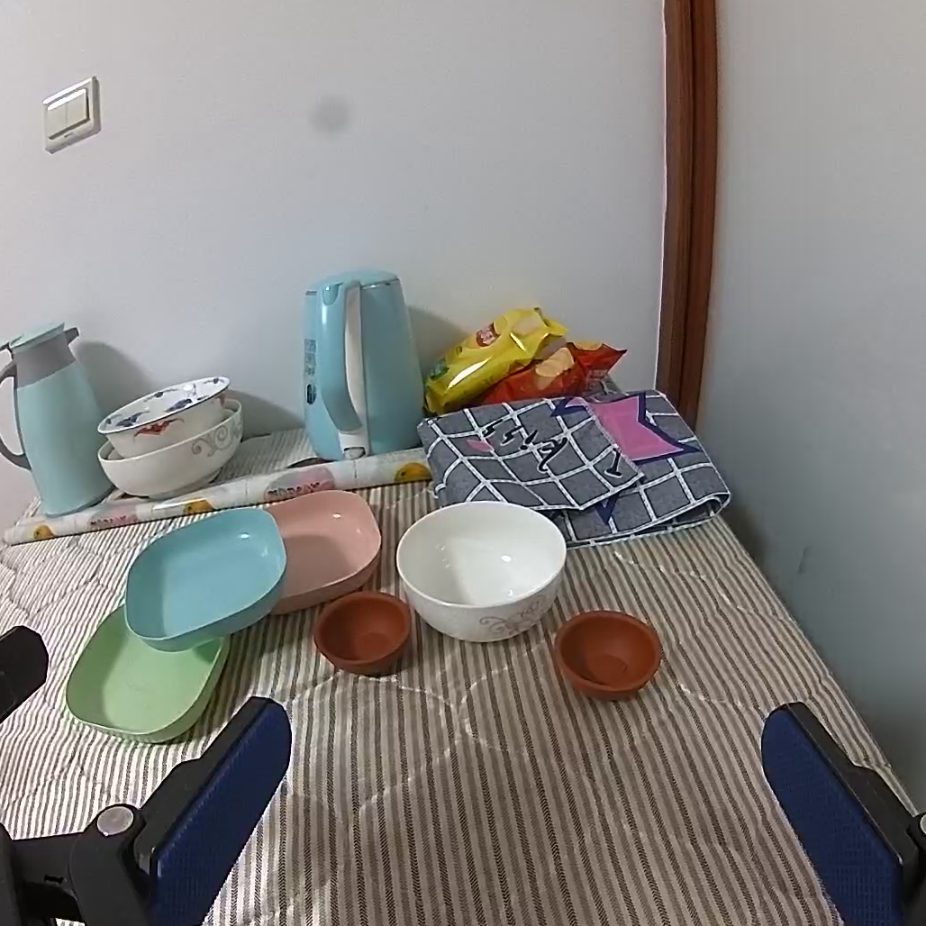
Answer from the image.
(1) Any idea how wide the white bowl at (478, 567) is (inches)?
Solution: 4.6
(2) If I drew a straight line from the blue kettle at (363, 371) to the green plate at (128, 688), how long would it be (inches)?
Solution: 15.2
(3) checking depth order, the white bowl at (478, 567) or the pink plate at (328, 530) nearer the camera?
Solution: white bowl
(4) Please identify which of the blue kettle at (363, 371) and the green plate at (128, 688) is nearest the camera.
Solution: green plate
